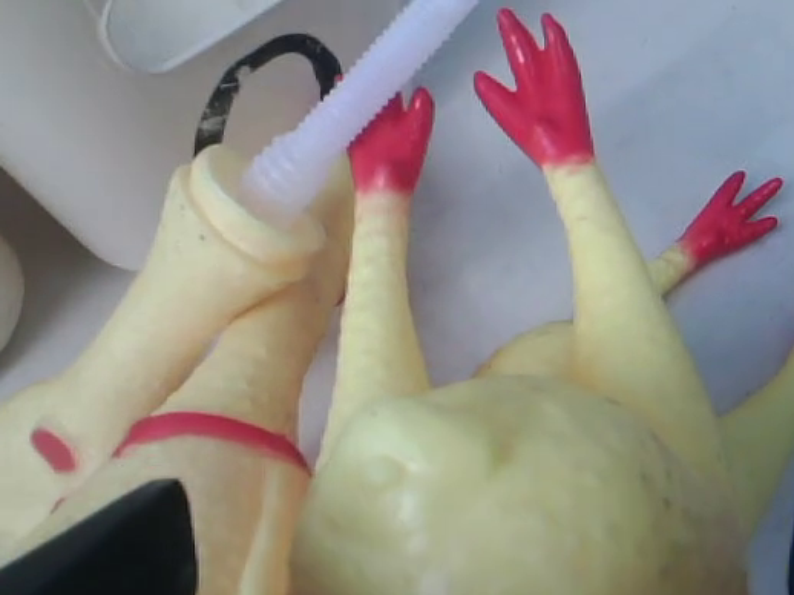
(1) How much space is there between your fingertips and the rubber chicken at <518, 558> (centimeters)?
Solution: 2.0
